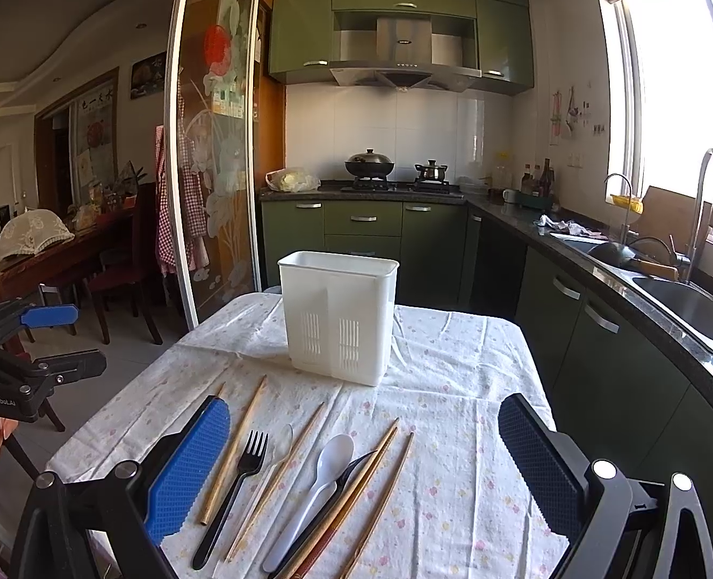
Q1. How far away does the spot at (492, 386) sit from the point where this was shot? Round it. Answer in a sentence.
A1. It's roughly 0.42 metres from the lens.

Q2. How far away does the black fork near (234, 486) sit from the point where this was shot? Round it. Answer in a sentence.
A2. It's roughly 0.26 metres from the lens.

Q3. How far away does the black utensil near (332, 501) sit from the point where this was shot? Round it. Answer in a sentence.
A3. It's roughly 0.26 metres from the lens.

